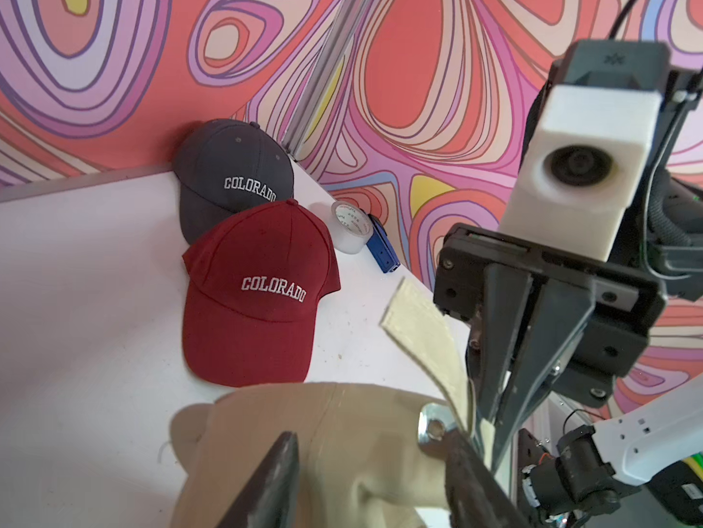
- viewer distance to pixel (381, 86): 697 mm
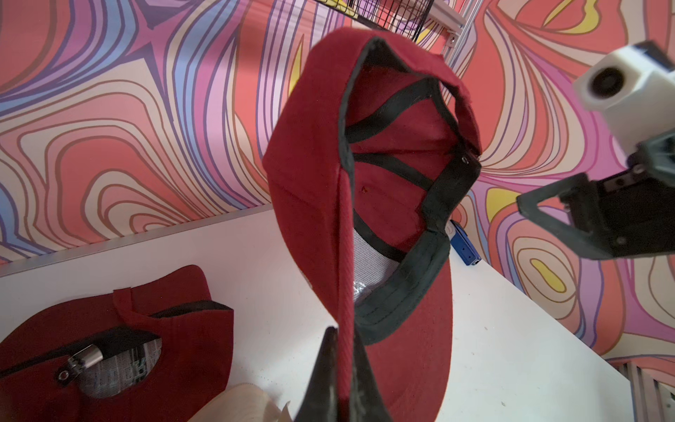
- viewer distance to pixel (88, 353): 233 mm
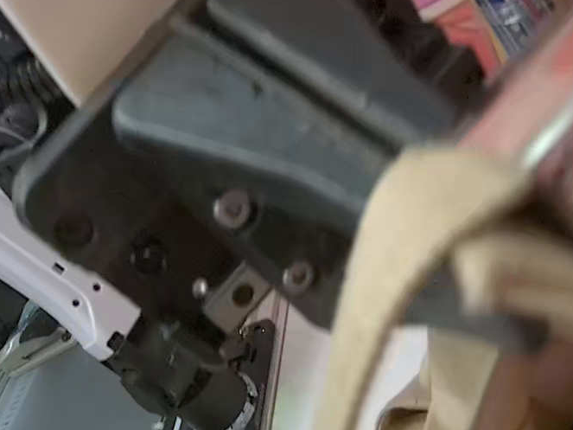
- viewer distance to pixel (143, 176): 126 mm
